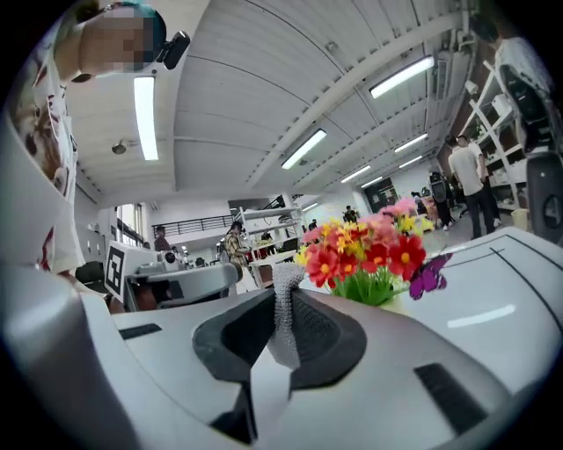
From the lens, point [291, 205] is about 4.73 metres away.
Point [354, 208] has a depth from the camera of 4.46 metres.
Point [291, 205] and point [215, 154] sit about 3.02 metres from each other.
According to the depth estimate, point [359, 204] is 4.48 metres from the camera.
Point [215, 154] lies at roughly 2.30 metres from the camera.
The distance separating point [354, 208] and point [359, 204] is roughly 0.27 metres.
